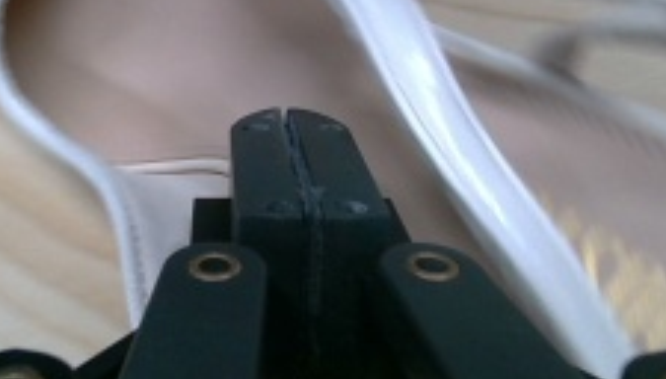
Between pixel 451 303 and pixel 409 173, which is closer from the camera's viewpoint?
pixel 451 303

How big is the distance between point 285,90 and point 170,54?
34mm

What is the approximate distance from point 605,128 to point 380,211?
84mm

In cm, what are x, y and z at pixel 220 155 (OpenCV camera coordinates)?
(-2.9, -0.9, 16.1)

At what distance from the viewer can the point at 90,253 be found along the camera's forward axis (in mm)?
161

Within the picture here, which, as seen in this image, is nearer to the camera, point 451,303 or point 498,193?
point 451,303

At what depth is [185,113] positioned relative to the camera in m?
0.163

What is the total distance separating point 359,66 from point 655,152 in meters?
0.063

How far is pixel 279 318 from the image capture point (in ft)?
0.265

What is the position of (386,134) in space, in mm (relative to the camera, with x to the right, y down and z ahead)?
(11, -13, 148)

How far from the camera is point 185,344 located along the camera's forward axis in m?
0.060

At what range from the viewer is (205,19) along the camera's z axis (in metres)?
0.165

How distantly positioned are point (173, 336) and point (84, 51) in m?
0.131

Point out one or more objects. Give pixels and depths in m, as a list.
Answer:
- insole (125, 28): 0.168 m

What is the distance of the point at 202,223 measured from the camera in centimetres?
9.0

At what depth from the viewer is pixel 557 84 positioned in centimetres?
15.7

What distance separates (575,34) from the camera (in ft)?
0.534

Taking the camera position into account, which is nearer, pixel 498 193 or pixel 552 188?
pixel 498 193
